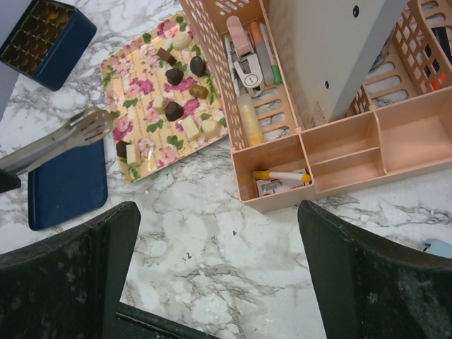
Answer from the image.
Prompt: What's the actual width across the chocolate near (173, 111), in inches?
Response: 1.2 inches

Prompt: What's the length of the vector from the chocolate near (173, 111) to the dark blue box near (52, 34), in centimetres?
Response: 40.1 centimetres

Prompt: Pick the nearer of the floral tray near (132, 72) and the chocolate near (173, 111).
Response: the chocolate

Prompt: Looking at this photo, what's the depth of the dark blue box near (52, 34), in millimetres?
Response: 621 millimetres

